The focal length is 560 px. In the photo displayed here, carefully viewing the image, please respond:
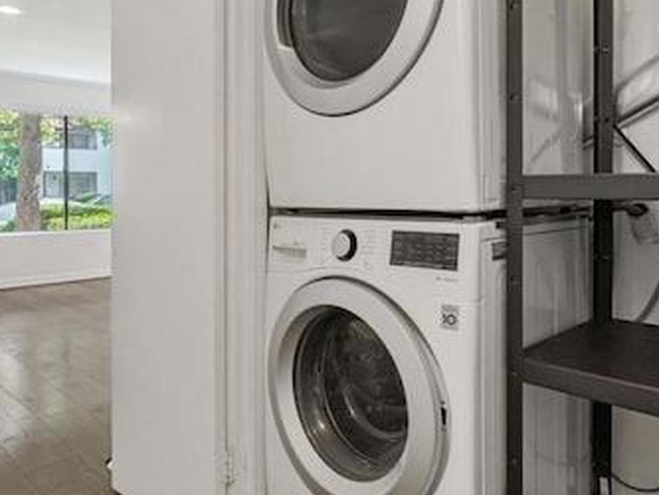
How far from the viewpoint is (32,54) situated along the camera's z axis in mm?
4987

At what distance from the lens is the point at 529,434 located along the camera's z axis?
1.29m

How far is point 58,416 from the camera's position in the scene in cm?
264

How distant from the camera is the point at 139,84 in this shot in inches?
68.0

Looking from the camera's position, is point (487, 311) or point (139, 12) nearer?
point (487, 311)

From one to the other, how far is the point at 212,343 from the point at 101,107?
605 cm

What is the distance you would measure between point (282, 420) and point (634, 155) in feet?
3.92

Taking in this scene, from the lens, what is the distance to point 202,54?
148 cm

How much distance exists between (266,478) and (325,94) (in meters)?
1.07

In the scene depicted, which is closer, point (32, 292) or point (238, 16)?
point (238, 16)

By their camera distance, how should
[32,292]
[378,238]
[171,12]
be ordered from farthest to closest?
[32,292]
[171,12]
[378,238]

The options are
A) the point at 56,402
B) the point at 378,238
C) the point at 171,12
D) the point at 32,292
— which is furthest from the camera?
the point at 32,292

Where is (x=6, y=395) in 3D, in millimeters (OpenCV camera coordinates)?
(-1627, 729, 2927)

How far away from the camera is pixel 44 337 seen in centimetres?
410

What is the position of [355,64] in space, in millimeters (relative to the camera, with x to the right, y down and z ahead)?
(62, -441, 1292)

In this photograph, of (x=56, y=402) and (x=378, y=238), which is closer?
(x=378, y=238)

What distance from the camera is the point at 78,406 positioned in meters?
2.76

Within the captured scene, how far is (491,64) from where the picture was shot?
1.12 m

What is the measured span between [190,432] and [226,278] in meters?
0.45

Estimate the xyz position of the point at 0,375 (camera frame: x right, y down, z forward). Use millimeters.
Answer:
(-1841, 700, 3239)

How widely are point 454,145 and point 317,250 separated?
46 centimetres

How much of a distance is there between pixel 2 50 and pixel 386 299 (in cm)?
506

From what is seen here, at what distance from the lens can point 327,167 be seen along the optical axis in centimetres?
135
